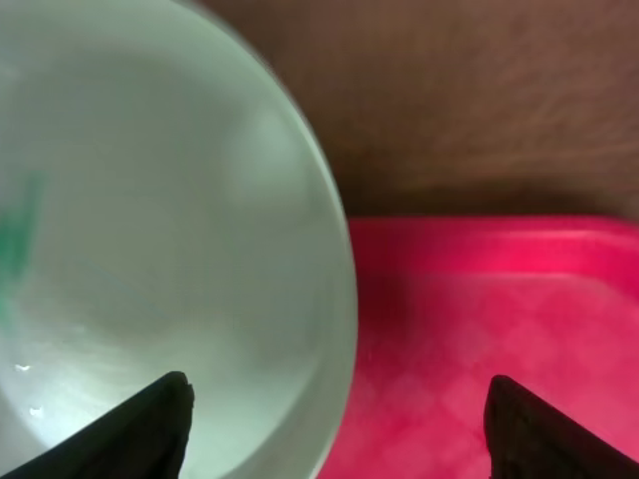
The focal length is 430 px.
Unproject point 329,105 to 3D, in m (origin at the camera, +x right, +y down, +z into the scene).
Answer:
(0.004, -0.047, 0.150)

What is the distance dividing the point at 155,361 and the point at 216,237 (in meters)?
0.046

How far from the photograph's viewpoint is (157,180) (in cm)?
13.9

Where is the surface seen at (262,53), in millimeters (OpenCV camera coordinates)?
(-21, -69, 160)

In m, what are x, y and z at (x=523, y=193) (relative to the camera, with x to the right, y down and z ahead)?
(0.062, -0.014, 0.129)

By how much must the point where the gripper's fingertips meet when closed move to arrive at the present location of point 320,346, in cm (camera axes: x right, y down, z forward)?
(-0.3, -0.4, 3.0)

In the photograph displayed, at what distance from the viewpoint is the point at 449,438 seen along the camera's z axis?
0.419 feet

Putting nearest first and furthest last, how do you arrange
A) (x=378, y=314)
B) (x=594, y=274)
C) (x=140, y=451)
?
(x=140, y=451) → (x=594, y=274) → (x=378, y=314)

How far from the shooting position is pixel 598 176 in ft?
0.403

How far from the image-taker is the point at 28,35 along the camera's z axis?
141 millimetres

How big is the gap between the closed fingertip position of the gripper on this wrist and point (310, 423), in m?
0.038

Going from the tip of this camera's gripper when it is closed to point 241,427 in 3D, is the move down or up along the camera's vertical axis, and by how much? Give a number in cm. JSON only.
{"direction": "down", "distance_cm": 2.3}

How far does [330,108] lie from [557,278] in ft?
0.298

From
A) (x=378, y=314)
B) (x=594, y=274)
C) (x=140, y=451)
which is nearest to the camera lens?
(x=140, y=451)

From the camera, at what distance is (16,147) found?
151 millimetres

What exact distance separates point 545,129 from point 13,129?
0.574ft

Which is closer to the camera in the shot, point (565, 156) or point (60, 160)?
point (565, 156)

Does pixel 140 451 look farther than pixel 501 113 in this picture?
No

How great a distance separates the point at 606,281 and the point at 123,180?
14.9cm

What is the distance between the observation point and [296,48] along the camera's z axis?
0.156 m

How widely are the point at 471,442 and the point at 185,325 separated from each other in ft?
0.308

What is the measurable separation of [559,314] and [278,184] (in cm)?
9.0

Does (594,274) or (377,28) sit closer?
(594,274)

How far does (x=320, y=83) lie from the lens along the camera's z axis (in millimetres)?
152

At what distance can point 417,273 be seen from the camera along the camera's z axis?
134 millimetres

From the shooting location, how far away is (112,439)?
6.6 cm

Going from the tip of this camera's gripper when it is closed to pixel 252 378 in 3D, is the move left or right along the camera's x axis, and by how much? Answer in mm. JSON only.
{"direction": "left", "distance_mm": 24}
